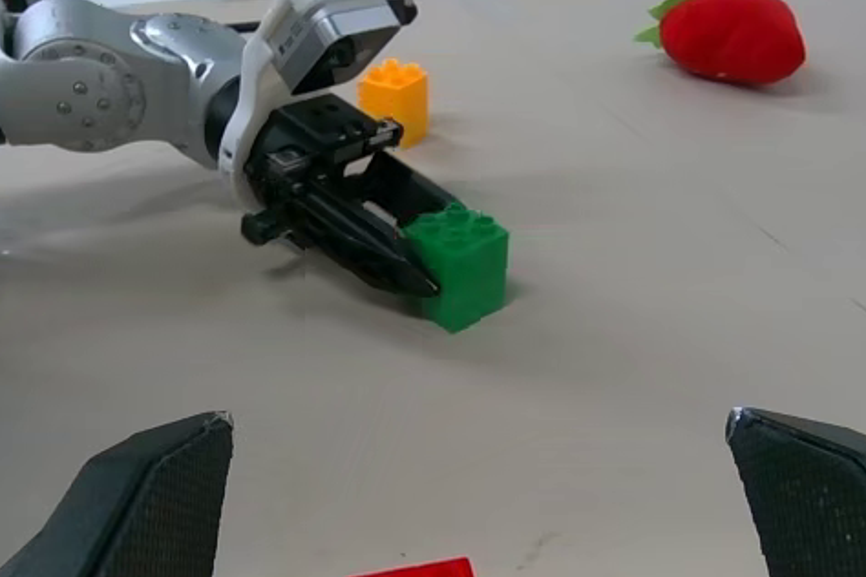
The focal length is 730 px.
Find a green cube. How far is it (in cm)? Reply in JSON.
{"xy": [461, 245], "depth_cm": 28.4}
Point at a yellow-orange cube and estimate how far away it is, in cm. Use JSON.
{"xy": [391, 90], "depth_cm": 41.9}
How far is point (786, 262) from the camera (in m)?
0.332
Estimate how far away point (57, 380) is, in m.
0.281
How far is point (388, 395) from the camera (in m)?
0.267
